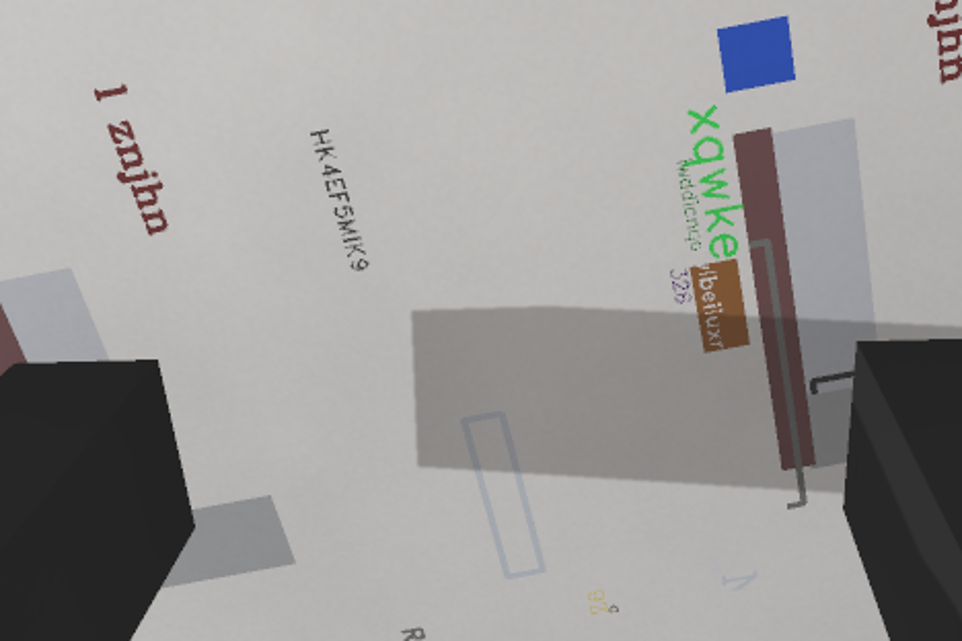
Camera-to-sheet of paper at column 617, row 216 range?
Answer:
11.3 cm
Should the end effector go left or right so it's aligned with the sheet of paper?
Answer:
Right
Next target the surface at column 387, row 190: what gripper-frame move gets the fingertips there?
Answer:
Left 1.4 cm, up 2.0 cm and forward 1.7 cm
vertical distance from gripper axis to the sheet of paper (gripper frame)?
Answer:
Up 1.7 cm
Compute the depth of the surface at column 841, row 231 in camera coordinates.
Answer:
11.5 cm
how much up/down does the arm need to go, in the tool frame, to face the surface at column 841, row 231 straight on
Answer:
Up 1.5 cm
